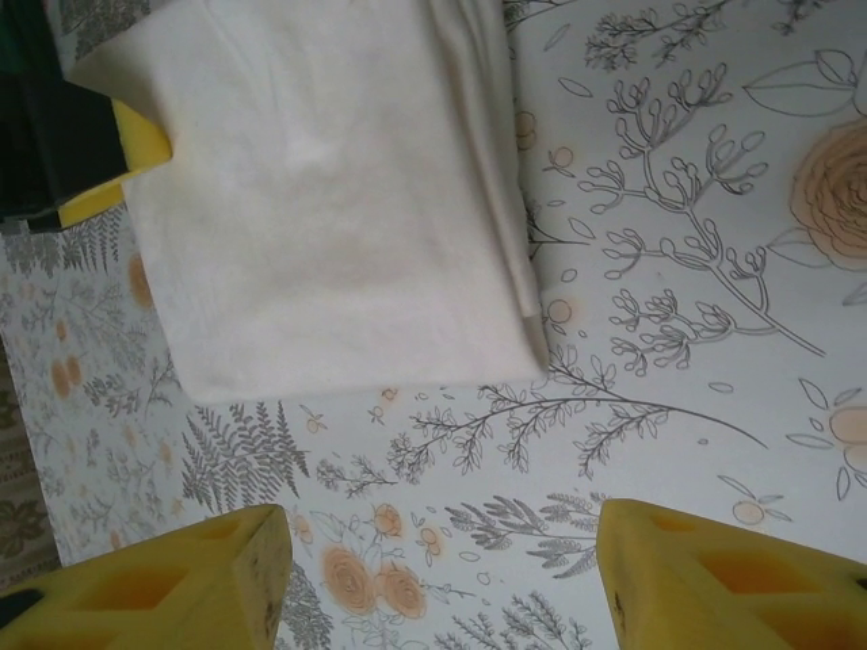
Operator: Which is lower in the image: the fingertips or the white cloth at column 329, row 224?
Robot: The fingertips
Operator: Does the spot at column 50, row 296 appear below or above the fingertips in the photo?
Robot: Above
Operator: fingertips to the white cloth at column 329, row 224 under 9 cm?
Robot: No
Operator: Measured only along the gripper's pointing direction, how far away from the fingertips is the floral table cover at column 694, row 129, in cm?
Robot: 10.0 cm
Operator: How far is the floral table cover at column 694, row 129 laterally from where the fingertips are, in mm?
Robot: Right: 78 mm
